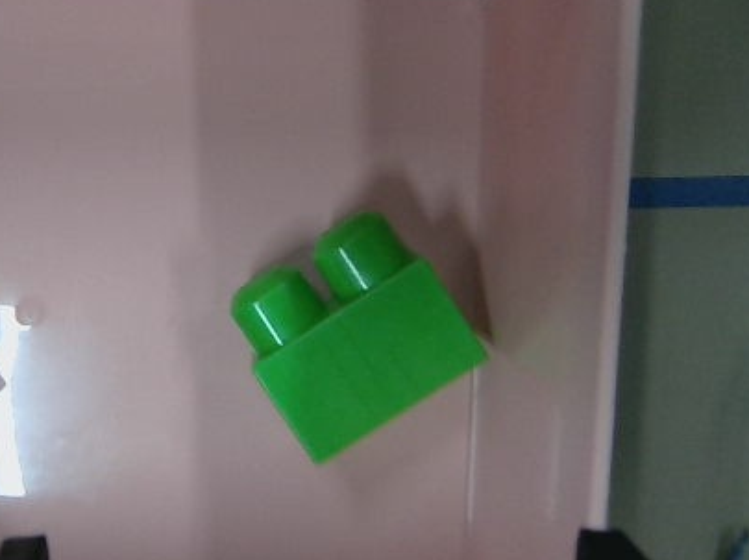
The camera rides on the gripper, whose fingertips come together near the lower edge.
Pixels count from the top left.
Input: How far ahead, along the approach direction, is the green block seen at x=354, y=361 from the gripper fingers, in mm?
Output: 105 mm.
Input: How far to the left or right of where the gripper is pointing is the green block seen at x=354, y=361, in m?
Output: Right 0.021 m.
